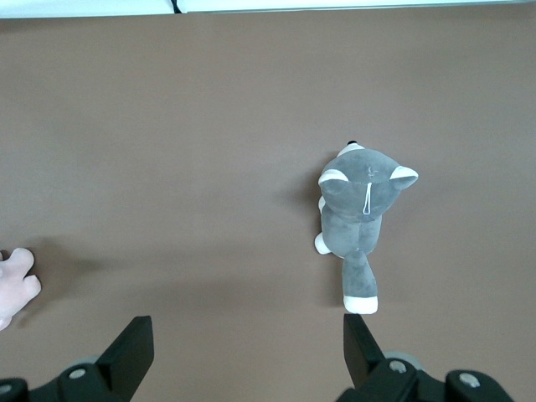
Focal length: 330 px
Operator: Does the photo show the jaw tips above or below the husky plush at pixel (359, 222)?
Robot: The jaw tips appear below the husky plush at pixel (359, 222) in the photo.
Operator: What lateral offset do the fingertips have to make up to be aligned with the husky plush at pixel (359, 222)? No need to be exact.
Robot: Approximately 15 centimetres to the right.
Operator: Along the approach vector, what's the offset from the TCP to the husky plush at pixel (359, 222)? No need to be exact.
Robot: Roughly 33 centimetres.
